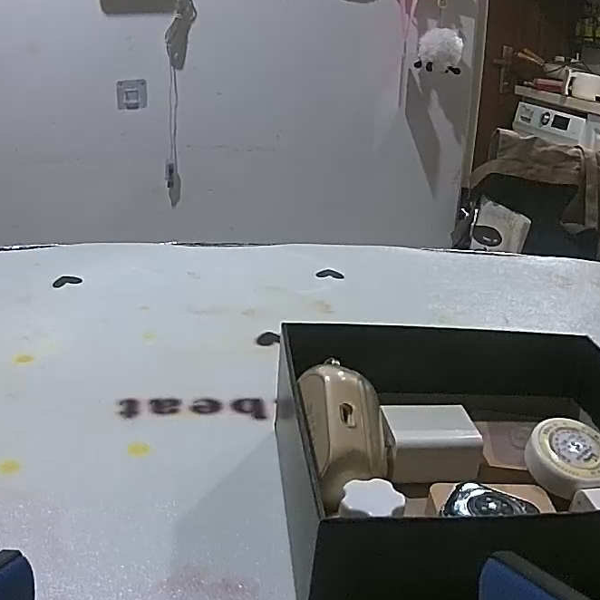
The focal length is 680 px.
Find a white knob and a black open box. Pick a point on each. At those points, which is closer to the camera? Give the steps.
White knob: at (372, 498), depth ≈ 29.0 cm
Black open box: at (391, 578), depth ≈ 24.1 cm
Compare the depths: 24.1 < 29.0
Closer to the camera: black open box
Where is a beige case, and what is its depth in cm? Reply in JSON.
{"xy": [341, 437], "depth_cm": 31.6}
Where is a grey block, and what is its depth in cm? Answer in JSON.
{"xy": [427, 441], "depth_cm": 34.8}
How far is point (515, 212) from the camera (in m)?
1.241
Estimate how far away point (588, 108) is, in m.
2.385
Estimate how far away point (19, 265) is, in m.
0.658
